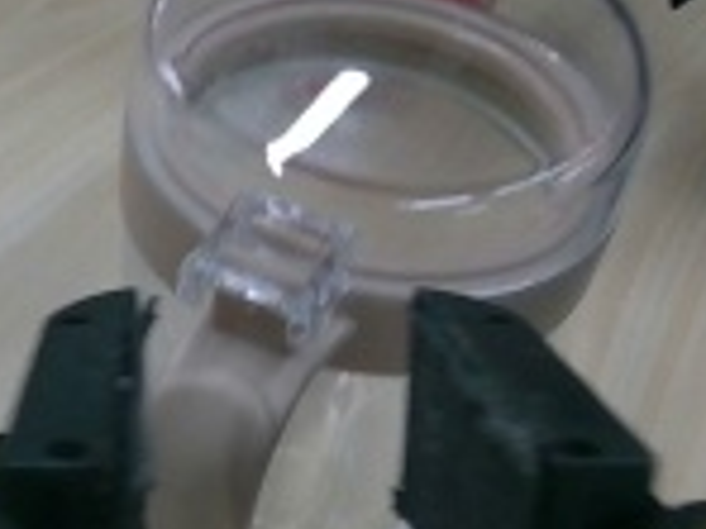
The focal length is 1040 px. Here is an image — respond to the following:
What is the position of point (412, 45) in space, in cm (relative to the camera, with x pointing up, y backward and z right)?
(3.9, -19.0, 1.0)

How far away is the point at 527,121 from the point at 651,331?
118mm

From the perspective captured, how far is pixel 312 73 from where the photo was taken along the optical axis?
0.594ft

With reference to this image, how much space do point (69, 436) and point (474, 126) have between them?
0.116 metres

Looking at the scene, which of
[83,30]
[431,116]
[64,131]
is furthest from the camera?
[83,30]

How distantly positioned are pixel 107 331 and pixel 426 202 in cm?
5.7

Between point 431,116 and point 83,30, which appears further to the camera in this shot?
point 83,30

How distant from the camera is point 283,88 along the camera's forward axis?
0.177 meters

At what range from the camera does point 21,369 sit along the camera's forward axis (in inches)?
9.19

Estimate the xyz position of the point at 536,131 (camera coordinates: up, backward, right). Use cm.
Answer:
(2.2, -17.8, 2.9)

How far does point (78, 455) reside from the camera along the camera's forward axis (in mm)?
76

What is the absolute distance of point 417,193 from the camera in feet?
0.465

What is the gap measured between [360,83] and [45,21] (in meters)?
0.188

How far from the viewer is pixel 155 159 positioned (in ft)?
0.495

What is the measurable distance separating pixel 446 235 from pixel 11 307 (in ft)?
0.463

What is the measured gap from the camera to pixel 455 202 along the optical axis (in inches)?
5.60

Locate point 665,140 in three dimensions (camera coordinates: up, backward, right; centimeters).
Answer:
(3.8, -34.1, 9.5)

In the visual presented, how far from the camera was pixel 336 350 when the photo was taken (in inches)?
5.56

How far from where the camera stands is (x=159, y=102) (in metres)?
0.155

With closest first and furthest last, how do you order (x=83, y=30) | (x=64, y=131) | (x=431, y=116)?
(x=431, y=116) → (x=64, y=131) → (x=83, y=30)

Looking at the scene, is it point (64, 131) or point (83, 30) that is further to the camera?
point (83, 30)

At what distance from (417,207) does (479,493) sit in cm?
5.9
